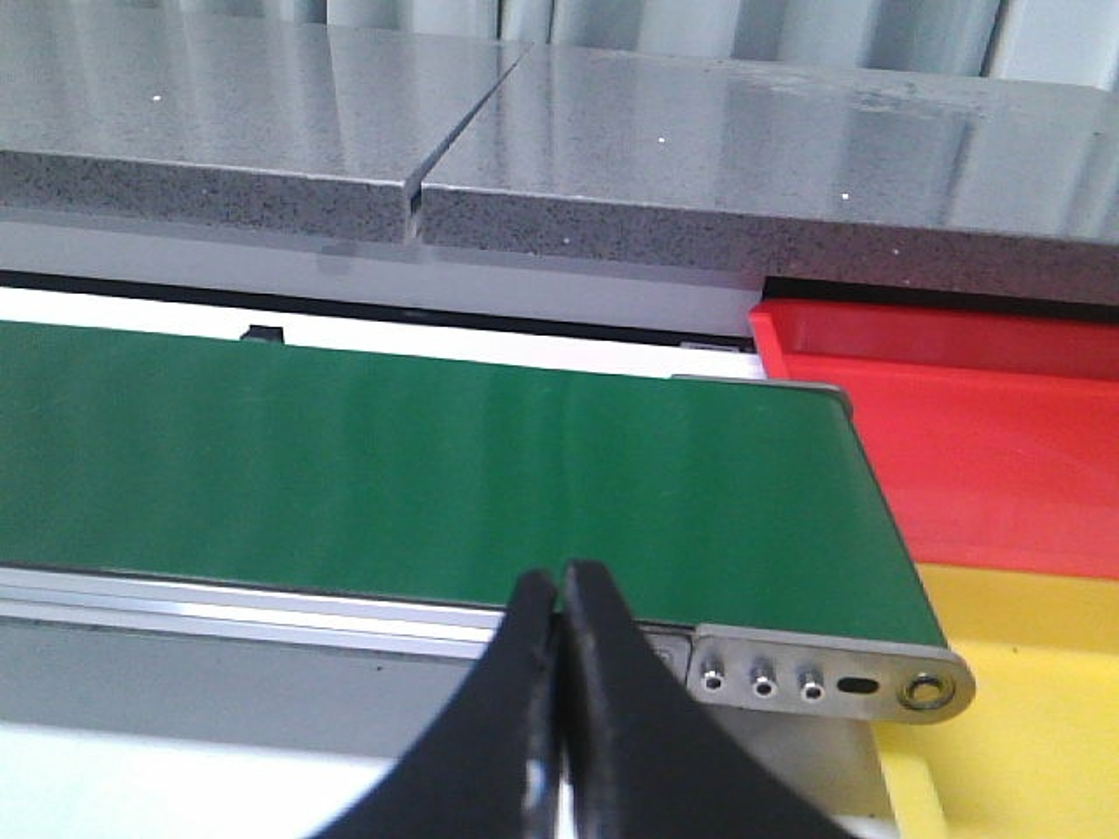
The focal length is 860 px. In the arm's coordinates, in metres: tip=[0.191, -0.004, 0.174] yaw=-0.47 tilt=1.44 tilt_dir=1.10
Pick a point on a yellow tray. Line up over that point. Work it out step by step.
Yellow tray: at (1030, 698)
Going straight down, the gripper lands: below the picture
Error right in the picture ≈ 0.178 m
Error up in the picture ≈ 0.145 m
Picture right, in the arm's axes = (cos(yaw), sin(yaw)) = (cos(-0.47), sin(-0.47)) = (0.892, -0.453)
Picture up, in the arm's axes = (-sin(yaw), cos(yaw)) = (0.453, 0.892)
Move = error right · picture right + error up · picture up = 0.178 · (0.892, -0.453) + 0.145 · (0.453, 0.892) = (0.224, 0.049) m
Goal = tip + move = (0.191, -0.004) + (0.224, 0.049) = (0.415, 0.045) m
Length of the move = √(0.224² + 0.049²) = 0.229 m
Lined up to begin with (within 0.02 m)? 0.229 ≥ 0.02, so no
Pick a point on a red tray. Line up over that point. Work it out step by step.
Red tray: at (978, 429)
Going straight down, the gripper lands: below the picture
Error right in the picture ≈ 0.240 m
Error up in the picture ≈ 0.340 m
Picture right, in the arm's axes = (cos(yaw), sin(yaw)) = (cos(-0.47), sin(-0.47)) = (0.892, -0.453)
Picture up, in the arm's axes = (-sin(yaw), cos(yaw)) = (0.453, 0.892)
Move = error right · picture right + error up · picture up = 0.240 · (0.892, -0.453) + 0.340 · (0.453, 0.892) = (0.368, 0.195) m
Goal = tip + move = (0.191, -0.004) + (0.368, 0.195) = (0.559, 0.191) m
Length of the move = √(0.368² + 0.195²) = 0.416 m
Lined up to begin with (within 0.02 m)? 0.416 ≥ 0.02, so no
